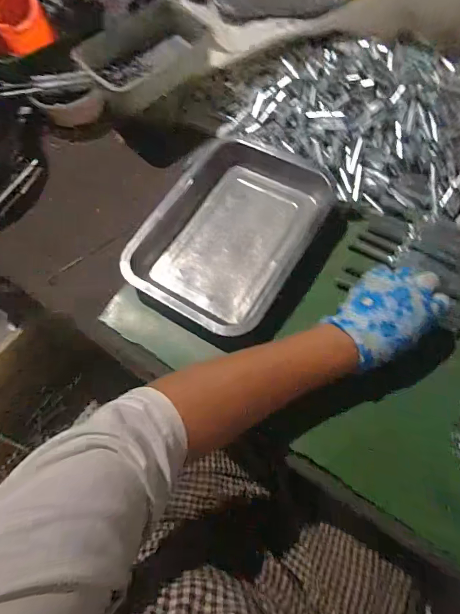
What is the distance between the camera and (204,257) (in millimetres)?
484

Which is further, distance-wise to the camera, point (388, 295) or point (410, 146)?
point (410, 146)

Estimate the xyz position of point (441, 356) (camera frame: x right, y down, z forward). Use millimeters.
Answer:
(235, 55, 416)

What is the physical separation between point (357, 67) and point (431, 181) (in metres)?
0.187

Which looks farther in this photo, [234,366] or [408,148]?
[408,148]

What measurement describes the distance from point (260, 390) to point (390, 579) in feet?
0.933

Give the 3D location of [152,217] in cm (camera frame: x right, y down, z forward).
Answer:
(-9.7, -11.2, 46.9)

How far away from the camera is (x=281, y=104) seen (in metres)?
0.541

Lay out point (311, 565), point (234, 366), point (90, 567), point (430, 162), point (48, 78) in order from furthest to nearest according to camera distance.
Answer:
point (48, 78) → point (430, 162) → point (311, 565) → point (234, 366) → point (90, 567)

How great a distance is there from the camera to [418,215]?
0.484 meters

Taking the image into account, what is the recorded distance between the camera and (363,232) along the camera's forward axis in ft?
1.581

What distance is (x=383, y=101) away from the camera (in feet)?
1.659

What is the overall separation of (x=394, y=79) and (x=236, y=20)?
332 millimetres

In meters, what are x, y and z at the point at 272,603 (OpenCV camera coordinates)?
(0.044, 0.310, 0.390)

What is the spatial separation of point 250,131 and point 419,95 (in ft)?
0.763

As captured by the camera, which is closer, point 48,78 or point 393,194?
point 393,194

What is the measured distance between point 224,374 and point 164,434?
9.2 centimetres

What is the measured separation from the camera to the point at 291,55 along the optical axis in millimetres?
576

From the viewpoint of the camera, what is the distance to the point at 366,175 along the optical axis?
51.0 centimetres

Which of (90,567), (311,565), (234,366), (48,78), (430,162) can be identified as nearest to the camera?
(90,567)

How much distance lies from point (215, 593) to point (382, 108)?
57.0 cm

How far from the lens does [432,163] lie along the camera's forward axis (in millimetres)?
494

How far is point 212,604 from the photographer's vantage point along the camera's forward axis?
251 mm
